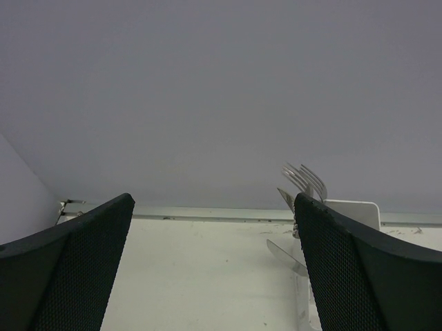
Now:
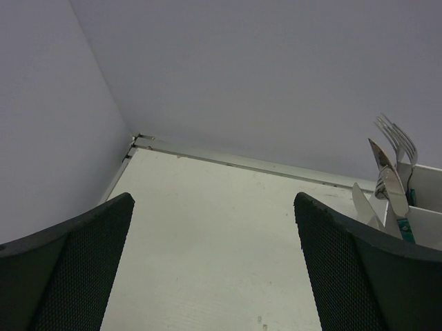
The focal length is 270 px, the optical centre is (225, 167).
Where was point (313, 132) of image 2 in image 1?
[239, 176]
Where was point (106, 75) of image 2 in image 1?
[19, 149]
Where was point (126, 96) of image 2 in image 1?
[46, 166]
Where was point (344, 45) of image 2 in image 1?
[245, 103]
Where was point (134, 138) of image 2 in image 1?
[63, 203]
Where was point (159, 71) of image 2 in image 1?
[77, 139]
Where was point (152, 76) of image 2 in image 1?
[70, 144]
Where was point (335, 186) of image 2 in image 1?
[269, 221]
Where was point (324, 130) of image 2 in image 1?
[248, 173]
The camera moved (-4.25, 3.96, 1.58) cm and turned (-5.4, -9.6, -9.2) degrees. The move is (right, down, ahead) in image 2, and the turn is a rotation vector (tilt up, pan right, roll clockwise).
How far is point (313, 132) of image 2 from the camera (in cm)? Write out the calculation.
Same point in image 1: (239, 176)
Lens distortion: small
Corrected for the turn = (239, 176) rotated by (5.4, 9.6, 9.2) degrees = (285, 156)
Parallax in x = 285 - 313 = -28 px
Pixels from centre = 285 - 225 = 60 px
Depth = (focal length * move right - pixels from centre * move ahead) / parallax = (270 * (-4.25) - 60 * 1.58) / (-28) = (-1147.5 - 94.8) / (-28) = -1242.3 / (-28) = 44.4 cm
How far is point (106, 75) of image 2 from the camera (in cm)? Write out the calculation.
Same point in image 1: (19, 149)
Lens distortion: small
Corrected for the turn = (19, 149) rotated by (5.4, 9.6, 9.2) degrees = (87, 100)
Parallax in y = 100 - 75 = 25 px
Pixels from centre = 100 - 167 = -67 px
Depth = (focal length * move down - pixels from centre * move ahead) / parallax = (270 * 3.96 - (-67) * 1.58) / 25 = (1069.2 - (-105.86)) / 25 = 1175.06 / 25 = 47.0 cm
